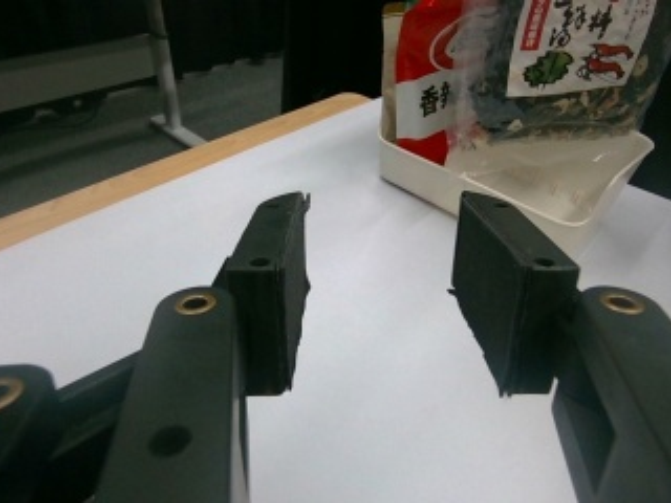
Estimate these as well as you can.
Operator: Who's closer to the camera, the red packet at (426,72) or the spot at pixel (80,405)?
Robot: the spot at pixel (80,405)
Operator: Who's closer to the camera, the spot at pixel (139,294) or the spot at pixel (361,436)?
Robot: the spot at pixel (361,436)
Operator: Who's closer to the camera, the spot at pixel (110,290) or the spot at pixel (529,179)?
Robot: the spot at pixel (110,290)
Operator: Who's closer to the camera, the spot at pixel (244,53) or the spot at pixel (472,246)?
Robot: the spot at pixel (472,246)
